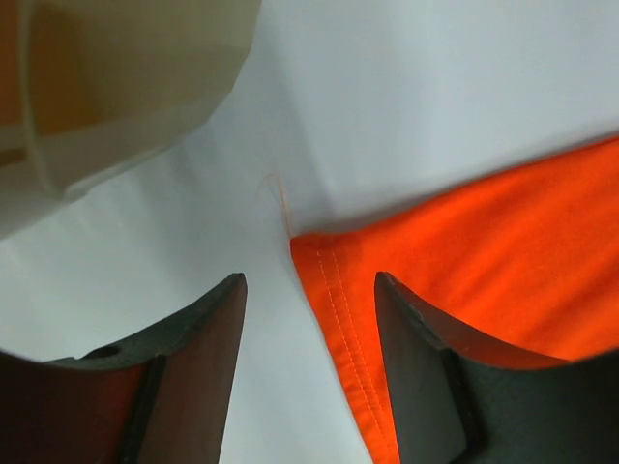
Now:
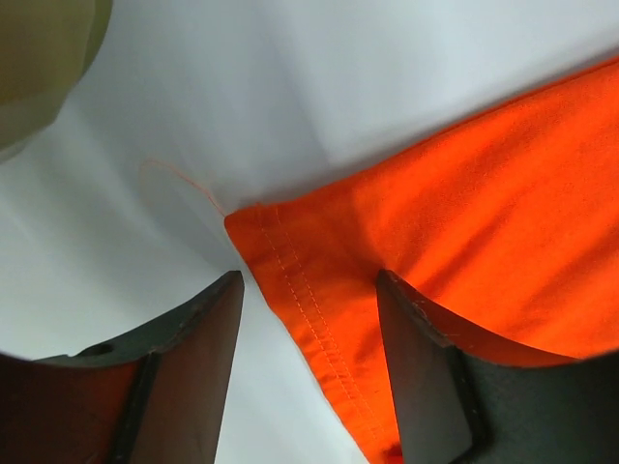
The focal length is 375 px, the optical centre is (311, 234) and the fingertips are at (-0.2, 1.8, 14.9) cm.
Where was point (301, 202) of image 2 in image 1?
[348, 235]
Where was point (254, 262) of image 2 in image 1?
[307, 281]
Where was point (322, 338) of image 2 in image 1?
[352, 351]
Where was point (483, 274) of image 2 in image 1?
[490, 304]
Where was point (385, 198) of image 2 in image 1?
[413, 236]
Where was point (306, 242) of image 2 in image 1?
[349, 268]
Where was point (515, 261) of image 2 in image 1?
[516, 298]
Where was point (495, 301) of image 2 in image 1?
[500, 330]
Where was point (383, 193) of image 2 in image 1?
[412, 232]
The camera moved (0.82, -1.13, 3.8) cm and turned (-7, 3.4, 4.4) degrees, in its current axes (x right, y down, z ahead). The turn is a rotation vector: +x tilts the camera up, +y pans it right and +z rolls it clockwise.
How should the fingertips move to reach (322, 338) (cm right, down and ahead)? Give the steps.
Match in image 1: (352, 351)
Lens distortion: small
Corrected for the turn = (352, 351) rotated by (7, -3.4, -4.4) degrees = (336, 299)
Shift in y = 299 − 338 = -39 px
Pixels from centre = 299 − 234 = 65 px
Depth = (focal length × move down − pixels from centre × move ahead) ÷ shift = (375 × (-1.13) − 65 × 3.8) ÷ (-39) = (-423.75 − 247) ÷ (-39) = -670.75 ÷ (-39) = 17.2 cm
Right of the camera = (x − centre x) × depth ÷ focal length = (322 − 311) × 17.2 ÷ 375 = 0.5 cm
Down from the camera = (y − centre y) × depth ÷ focal length = (338 − 234) × 17.2 ÷ 375 = 4.8 cm
From the fingertips = (right, down, depth) − fingertips = (0.5, 4.8, 17.2) − (-0.2, 1.8, 14.9) = (0.7, 3.0, 2.3) cm
Is that point where the fingertips would close? no
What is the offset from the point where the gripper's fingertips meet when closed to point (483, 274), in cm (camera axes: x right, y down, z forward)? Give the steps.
Match in image 1: (490, 304)
Lens distortion: small
Corrected for the turn = (490, 304) rotated by (7, -3.4, -4.4) degrees = (464, 244)
Shift in y = 244 − 274 = -30 px
Pixels from centre = 244 − 234 = 10 px
Depth = (focal length × move down − pixels from centre × move ahead) ÷ shift = (375 × (-1.13) − 10 × 3.8) ÷ (-30) = (-423.75 − 38) ÷ (-30) = -461.75 ÷ (-30) = 15.4 cm
Right of the camera = (x − centre x) × depth ÷ focal length = (483 − 311) × 15.4 ÷ 375 = 7.1 cm
Down from the camera = (y − centre y) × depth ÷ focal length = (274 − 234) × 15.4 ÷ 375 = 1.6 cm
From the fingertips = (right, down, depth) − fingertips = (7.1, 1.6, 15.4) − (-0.2, 1.8, 14.9) = (7.3, -0.2, 0.5) cm
Is that point where the fingertips would close? no
